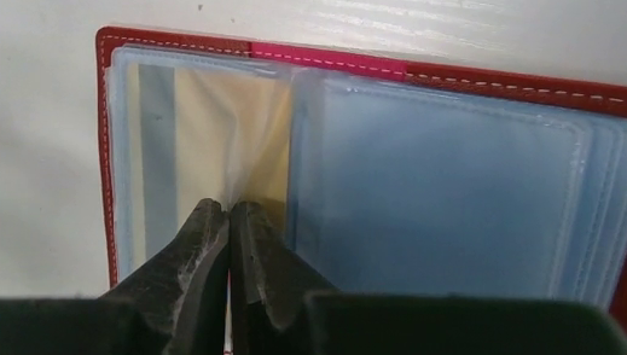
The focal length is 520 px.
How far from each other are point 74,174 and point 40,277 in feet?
0.207

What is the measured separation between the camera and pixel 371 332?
35 millimetres

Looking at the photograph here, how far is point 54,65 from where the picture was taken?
17.7 centimetres

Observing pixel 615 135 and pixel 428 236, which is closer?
pixel 615 135

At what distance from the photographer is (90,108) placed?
17.5 cm

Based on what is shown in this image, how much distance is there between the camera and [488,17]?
4.55 inches

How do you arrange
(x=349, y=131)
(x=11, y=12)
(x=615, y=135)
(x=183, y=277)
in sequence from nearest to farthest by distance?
(x=183, y=277)
(x=615, y=135)
(x=349, y=131)
(x=11, y=12)

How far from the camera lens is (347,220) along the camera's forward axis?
14.1 centimetres

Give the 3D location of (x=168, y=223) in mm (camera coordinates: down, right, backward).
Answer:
(16, -48, -170)

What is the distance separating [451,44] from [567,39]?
22 millimetres

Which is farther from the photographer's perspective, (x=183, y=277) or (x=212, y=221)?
(x=212, y=221)

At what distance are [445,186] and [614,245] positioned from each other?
0.115 feet

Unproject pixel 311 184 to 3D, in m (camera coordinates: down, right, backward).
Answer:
(0.002, -0.001, -0.142)

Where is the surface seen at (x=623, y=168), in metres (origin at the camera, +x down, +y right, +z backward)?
(-0.002, 0.061, -0.113)

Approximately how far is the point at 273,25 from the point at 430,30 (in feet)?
0.133

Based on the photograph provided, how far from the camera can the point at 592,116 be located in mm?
112

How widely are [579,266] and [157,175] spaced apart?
0.117m

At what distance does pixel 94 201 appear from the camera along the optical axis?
7.45 inches

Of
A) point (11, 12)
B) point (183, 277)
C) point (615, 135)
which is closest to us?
point (183, 277)

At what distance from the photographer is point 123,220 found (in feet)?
0.594

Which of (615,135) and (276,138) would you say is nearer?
(615,135)

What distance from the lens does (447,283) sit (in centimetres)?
13.6

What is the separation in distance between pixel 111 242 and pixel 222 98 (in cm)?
8.3
